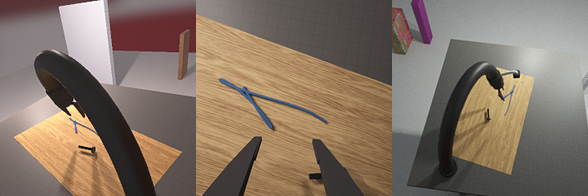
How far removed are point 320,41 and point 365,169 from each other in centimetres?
26.1

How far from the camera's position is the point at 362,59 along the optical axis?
26.4cm

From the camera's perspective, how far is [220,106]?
226 millimetres

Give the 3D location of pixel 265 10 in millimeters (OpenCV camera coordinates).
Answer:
(-56, -170, 243)

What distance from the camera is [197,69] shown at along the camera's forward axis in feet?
0.733

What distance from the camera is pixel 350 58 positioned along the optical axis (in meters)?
0.261

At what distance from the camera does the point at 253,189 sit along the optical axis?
229mm

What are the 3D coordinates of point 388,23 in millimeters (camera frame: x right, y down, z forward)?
(188, -150, 273)

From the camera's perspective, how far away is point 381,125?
0.864 ft

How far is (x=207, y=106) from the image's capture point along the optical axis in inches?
8.80

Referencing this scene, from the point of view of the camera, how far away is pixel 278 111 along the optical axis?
240 millimetres

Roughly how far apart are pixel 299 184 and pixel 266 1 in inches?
13.88

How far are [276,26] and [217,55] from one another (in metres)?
0.124

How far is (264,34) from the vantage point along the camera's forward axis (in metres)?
0.241

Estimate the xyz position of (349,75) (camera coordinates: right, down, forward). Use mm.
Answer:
(108, -43, 259)
